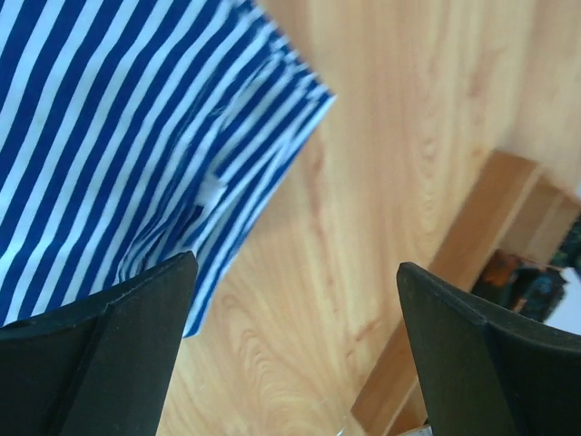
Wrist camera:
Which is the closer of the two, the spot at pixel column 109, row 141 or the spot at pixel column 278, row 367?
the spot at pixel column 109, row 141

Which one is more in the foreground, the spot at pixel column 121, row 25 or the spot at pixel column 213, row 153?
the spot at pixel column 121, row 25

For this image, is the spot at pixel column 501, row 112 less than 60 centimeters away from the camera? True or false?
true

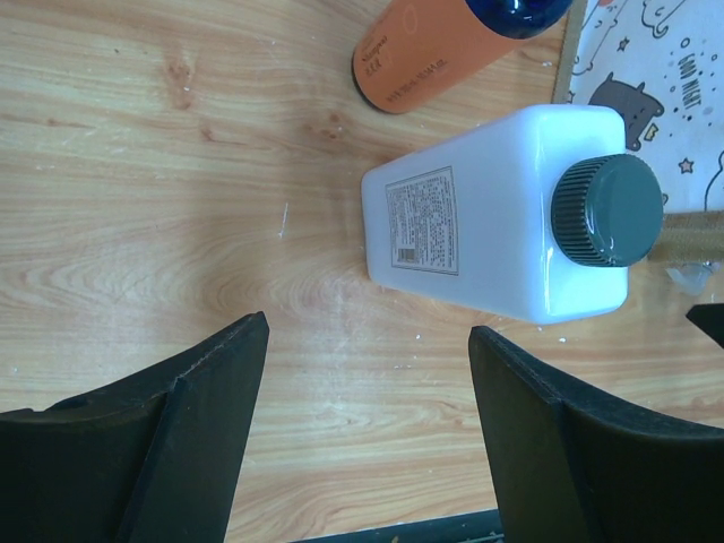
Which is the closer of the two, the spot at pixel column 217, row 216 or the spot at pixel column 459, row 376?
the spot at pixel column 217, row 216

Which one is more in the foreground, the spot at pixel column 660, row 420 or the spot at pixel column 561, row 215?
the spot at pixel column 660, row 420

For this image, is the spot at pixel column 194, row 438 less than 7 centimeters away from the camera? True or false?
false

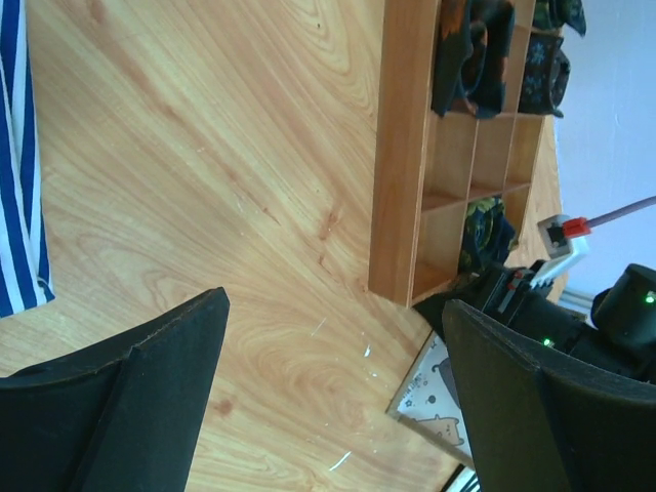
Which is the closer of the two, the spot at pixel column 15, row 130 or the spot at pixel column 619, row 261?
the spot at pixel column 15, row 130

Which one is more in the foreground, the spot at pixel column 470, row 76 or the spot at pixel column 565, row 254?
the spot at pixel column 470, row 76

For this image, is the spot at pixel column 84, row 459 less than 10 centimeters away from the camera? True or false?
true

